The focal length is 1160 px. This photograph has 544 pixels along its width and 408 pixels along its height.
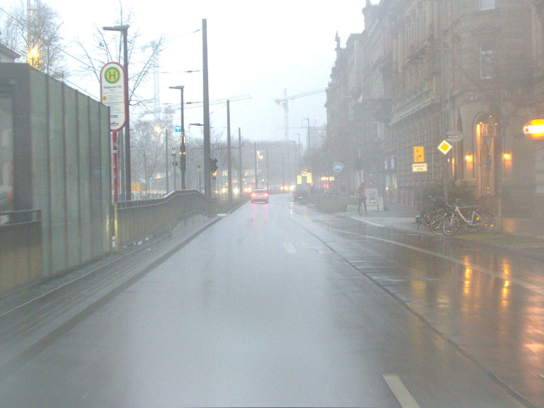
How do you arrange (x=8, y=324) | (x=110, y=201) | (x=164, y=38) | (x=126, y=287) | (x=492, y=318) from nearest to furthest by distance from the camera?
(x=8, y=324) → (x=126, y=287) → (x=110, y=201) → (x=164, y=38) → (x=492, y=318)

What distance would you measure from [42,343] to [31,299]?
2.45m

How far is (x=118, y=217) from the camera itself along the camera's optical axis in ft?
69.0

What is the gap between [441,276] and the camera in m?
44.2

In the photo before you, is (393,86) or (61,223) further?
(393,86)

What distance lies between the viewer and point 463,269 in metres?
44.9

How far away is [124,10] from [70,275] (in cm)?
1189

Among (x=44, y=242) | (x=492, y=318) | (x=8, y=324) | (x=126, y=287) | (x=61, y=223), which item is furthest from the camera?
(x=492, y=318)

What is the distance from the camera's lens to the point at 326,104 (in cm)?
4437

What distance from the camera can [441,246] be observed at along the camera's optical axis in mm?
44101

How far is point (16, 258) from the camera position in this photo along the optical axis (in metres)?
12.0

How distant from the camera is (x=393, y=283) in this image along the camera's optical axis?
45.9 metres

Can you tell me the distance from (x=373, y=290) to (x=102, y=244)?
28239 millimetres

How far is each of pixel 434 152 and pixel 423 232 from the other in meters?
3.38

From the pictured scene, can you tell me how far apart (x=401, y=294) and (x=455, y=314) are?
2.14 metres

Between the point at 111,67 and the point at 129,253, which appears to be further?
the point at 111,67

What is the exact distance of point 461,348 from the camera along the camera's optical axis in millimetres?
43894

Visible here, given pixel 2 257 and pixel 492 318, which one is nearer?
pixel 2 257

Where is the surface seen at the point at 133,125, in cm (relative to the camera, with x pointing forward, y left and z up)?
(2353, 280, 158)

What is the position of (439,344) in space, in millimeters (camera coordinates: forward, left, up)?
(45840, -6568, -5478)

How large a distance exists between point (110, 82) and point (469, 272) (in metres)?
23.5

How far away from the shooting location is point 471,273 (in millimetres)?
43964

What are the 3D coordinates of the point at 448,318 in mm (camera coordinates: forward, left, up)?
(44084, -6669, -4291)
